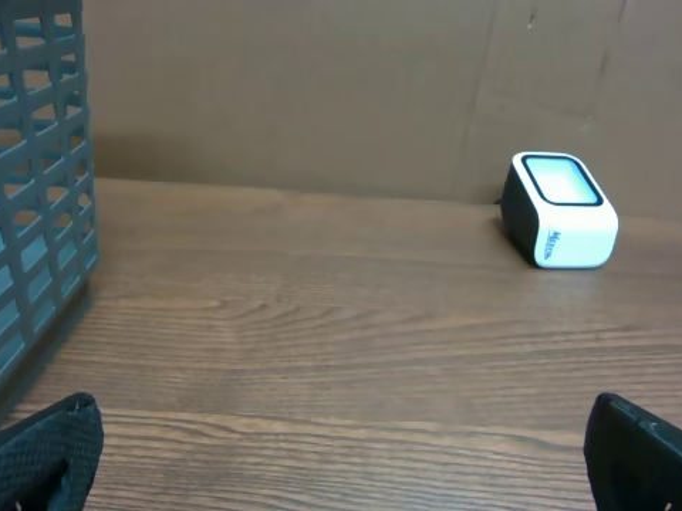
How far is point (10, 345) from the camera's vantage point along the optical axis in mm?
257

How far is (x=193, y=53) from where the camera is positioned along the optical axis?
21.70 inches

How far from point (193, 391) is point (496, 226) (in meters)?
0.411

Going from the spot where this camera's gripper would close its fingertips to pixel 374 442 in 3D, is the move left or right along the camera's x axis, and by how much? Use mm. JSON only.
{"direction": "right", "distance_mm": 23}

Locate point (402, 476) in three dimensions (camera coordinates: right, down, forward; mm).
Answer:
(36, 129, 269)

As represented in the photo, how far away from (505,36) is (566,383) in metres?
0.398

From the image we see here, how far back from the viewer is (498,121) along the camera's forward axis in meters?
0.582

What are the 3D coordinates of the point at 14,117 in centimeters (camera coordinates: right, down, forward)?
(-16.7, -7.1, 23.2)

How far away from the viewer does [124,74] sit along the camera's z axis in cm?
56.5

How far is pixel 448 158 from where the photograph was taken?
23.88 inches

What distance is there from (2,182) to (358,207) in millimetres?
407

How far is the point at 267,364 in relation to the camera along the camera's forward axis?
0.338m

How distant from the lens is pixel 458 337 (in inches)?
15.07

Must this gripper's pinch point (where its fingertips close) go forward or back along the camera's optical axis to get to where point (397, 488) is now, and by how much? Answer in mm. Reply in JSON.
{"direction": "forward", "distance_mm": 166}

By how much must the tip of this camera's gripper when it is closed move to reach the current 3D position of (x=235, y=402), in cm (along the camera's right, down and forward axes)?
(-6.8, 6.3, 20.9)

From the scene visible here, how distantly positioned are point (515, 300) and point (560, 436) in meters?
0.155

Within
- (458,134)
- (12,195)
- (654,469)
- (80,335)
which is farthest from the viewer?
(458,134)

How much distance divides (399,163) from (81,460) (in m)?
0.563

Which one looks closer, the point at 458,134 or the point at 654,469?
the point at 654,469

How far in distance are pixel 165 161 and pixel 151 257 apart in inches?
8.66

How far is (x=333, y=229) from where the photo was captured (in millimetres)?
530

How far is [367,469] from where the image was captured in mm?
270

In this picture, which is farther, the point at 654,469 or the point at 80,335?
the point at 80,335

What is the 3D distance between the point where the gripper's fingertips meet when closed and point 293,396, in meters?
0.229

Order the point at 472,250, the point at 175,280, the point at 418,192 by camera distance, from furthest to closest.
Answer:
the point at 418,192, the point at 472,250, the point at 175,280

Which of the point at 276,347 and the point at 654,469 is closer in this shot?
the point at 654,469

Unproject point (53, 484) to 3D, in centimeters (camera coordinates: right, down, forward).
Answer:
(-5.2, 4.2, 8.2)
